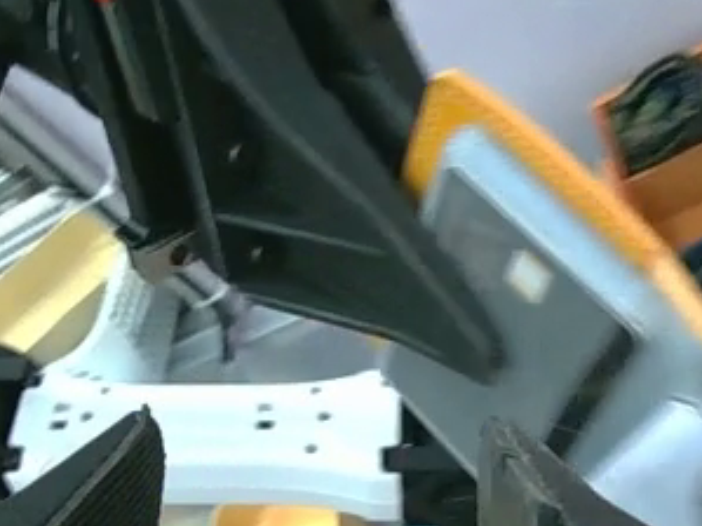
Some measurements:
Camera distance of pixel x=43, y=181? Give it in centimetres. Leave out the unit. 76.2
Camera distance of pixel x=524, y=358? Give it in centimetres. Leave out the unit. 21.3
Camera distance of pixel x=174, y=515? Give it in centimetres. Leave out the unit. 77.1
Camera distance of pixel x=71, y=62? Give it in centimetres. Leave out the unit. 28.0
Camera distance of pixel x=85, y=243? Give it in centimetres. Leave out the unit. 92.1
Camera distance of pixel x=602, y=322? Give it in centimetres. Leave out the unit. 19.0
